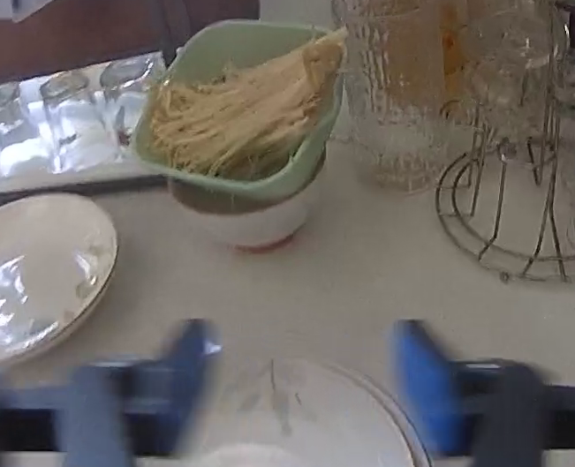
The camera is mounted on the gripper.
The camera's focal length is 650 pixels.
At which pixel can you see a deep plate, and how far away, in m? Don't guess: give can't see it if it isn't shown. (20,277), 0.51 m
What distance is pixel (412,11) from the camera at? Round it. Roughly 0.48 m
